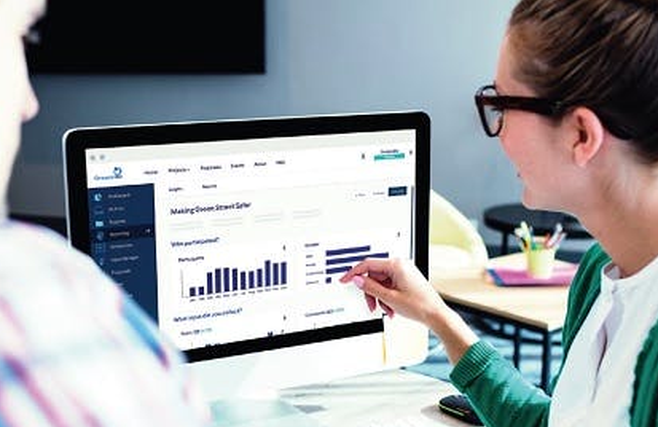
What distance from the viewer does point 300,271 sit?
1.45 metres

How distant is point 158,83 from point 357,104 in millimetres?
1271

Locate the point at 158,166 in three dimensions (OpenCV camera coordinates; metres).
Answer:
(-0.24, -0.07, 1.34)

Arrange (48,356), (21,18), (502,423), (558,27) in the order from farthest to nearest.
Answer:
1. (502,423)
2. (558,27)
3. (21,18)
4. (48,356)

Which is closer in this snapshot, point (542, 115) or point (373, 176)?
point (542, 115)

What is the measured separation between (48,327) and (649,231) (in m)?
0.96

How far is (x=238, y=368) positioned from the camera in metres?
1.44

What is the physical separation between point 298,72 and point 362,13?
1.61ft

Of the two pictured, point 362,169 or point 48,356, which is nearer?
point 48,356

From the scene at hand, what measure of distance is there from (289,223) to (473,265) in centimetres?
171

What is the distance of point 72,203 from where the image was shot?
1.29m

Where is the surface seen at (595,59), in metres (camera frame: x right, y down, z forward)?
(0.30, -0.18, 1.11)

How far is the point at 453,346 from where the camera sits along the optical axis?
1416 mm

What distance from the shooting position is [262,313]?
1.44 metres

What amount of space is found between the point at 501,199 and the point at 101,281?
4742 mm

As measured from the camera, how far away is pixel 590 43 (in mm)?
1110

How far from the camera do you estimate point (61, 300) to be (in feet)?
1.22

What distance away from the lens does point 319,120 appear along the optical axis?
1419mm

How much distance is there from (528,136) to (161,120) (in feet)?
15.6

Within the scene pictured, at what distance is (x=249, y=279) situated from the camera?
142 cm

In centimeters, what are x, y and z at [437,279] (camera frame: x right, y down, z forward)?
(33, 20, 289)

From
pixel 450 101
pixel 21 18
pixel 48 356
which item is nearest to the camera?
pixel 48 356
